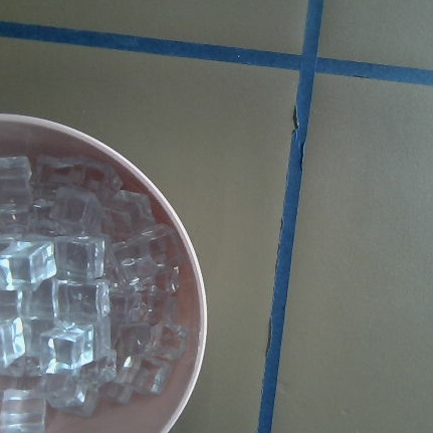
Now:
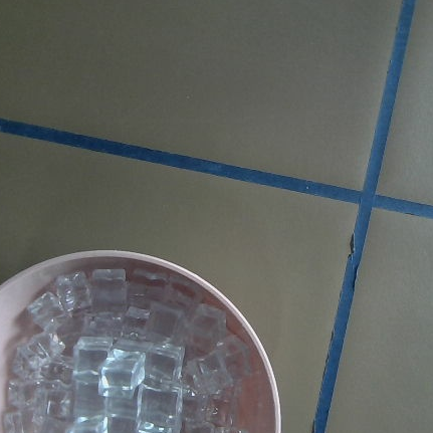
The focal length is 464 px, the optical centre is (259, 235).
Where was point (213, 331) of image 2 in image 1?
[134, 217]
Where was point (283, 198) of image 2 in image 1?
[212, 71]
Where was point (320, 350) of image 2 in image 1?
[271, 241]
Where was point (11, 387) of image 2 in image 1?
out of view
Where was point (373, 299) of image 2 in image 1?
[324, 179]
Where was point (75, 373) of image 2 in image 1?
out of view
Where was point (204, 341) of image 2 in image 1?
[126, 230]
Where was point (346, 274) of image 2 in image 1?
[291, 153]
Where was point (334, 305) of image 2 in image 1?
[281, 190]
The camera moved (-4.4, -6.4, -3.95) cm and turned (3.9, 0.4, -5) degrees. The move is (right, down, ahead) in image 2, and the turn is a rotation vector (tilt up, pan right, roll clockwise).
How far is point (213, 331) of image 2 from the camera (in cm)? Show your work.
Same point in image 1: (134, 217)
Lens distortion: small
With the camera's turn undone = (134, 217) rotated by (-3.9, -0.4, 5) degrees = (131, 238)
Disparity in y = 238 - 331 = -93 px
Pixels from centre = 238 - 235 = 3 px
Depth = (focal length · move down - pixels from centre · move ahead) / disparity = (464 · (-6.4) - 3 · (-3.95)) / (-93) = (-2969.6 - (-11.85)) / (-93) = -2957.75 / (-93) = 31.8 cm
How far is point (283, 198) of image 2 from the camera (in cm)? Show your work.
Same point in image 1: (212, 71)
Lens distortion: small
With the camera's turn undone = (212, 71) rotated by (-3.9, -0.4, 5) degrees = (223, 102)
Disparity in y = 102 - 198 = -96 px
Pixels from centre = 102 - 235 = -133 px
Depth = (focal length · move down - pixels from centre · move ahead) / disparity = (464 · (-6.4) - (-133) · (-3.95)) / (-96) = (-2969.6 - 525.35) / (-96) = -3494.95 / (-96) = 36.4 cm
